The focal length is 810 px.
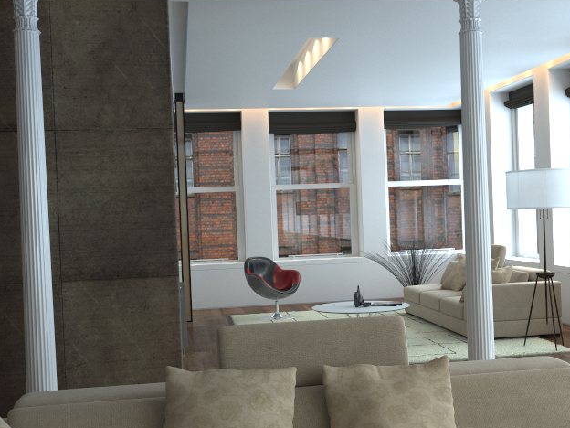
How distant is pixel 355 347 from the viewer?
332 cm

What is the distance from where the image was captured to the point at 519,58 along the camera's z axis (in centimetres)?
880

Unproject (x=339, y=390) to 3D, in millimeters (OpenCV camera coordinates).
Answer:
(214, 690, 3160)

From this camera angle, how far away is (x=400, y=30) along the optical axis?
7245 millimetres

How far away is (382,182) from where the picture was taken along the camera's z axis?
41.7ft

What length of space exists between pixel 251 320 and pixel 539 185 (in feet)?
15.0

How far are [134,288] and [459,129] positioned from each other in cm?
883

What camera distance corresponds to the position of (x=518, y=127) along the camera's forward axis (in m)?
11.3

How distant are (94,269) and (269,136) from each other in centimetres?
755

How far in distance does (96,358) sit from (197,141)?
7.51 metres

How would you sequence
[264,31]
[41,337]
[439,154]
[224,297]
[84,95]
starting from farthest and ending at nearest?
[439,154] → [224,297] → [264,31] → [84,95] → [41,337]

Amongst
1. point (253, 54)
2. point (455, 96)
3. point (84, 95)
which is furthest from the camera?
point (455, 96)

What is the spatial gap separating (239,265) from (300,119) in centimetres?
250

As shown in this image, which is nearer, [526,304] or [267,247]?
[526,304]

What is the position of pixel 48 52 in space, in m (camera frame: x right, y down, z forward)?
(-1.56, -1.07, 5.47)

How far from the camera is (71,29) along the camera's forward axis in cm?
549

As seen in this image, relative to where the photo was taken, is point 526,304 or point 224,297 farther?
point 224,297

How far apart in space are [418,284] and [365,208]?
1764mm

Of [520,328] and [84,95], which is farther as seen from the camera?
[520,328]

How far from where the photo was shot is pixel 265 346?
3.28m

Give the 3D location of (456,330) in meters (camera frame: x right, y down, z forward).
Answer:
(1.85, 1.26, 8.65)

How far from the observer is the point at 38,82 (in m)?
5.20

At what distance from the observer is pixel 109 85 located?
5513 mm
